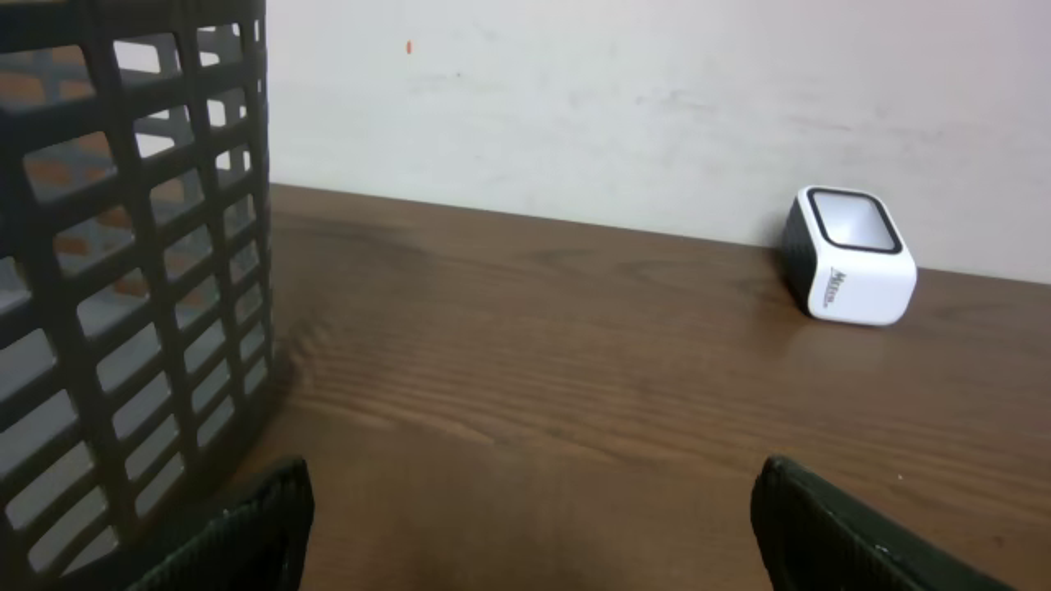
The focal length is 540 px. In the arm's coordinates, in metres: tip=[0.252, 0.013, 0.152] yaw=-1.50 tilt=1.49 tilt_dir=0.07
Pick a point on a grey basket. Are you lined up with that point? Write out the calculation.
Grey basket: pixel (137, 327)
Spot straight below the gripper: below the image
Error right in the image ≈ -0.130 m
Error up in the image ≈ 0.082 m
Image right, in the arm's axes = (cos(yaw), sin(yaw)) = (cos(-1.50), sin(-1.50)) = (0.071, -0.997)
Image up, in the arm's axes = (-sin(yaw), cos(yaw)) = (0.997, 0.071)
Move = error right × image right + error up × image up = -0.130 × (0.071, -0.997) + 0.082 × (0.997, 0.071) = (0.073, 0.135) m
New position = tip + move = (0.252, 0.013) + (0.073, 0.135) = (0.325, 0.148) m
Distance to move = √(0.073² + 0.135²) = 0.153 m
Lined up (within 0.02 m)? 0.153 ≥ 0.02, so no
